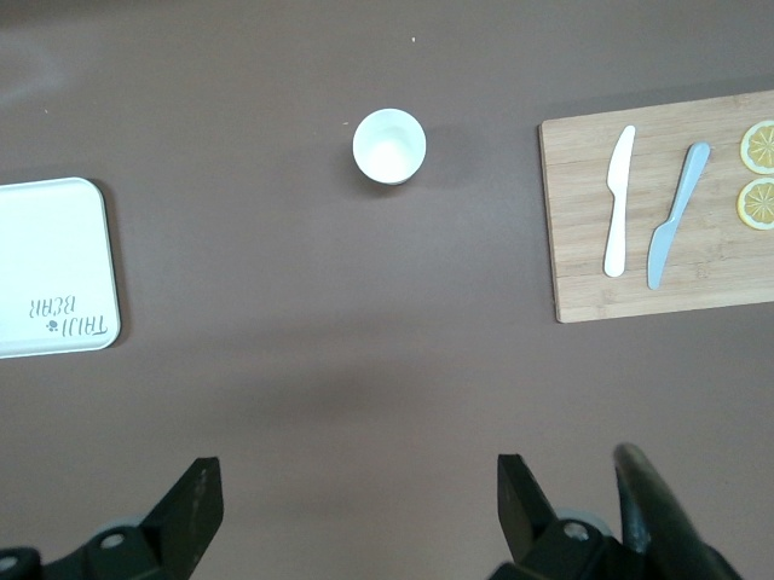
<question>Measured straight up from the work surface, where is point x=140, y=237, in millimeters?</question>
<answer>0</answer>
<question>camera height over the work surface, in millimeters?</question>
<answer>573</answer>
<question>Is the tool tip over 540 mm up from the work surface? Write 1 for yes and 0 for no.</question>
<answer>0</answer>
